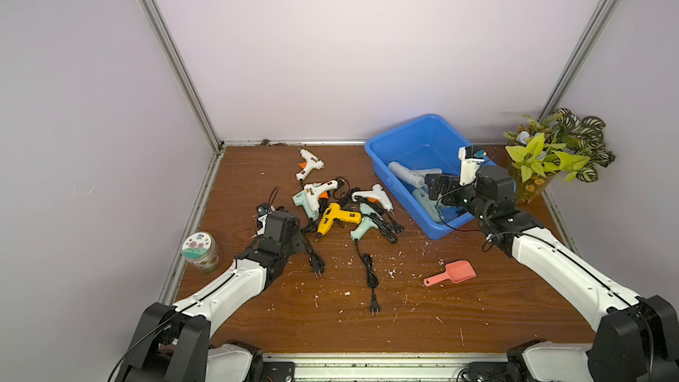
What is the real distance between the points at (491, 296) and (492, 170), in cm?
41.3
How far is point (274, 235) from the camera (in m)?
0.70
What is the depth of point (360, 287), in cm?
89.5
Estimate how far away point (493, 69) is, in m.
1.02
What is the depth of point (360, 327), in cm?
82.8
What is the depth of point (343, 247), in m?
0.98
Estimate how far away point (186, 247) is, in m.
0.89
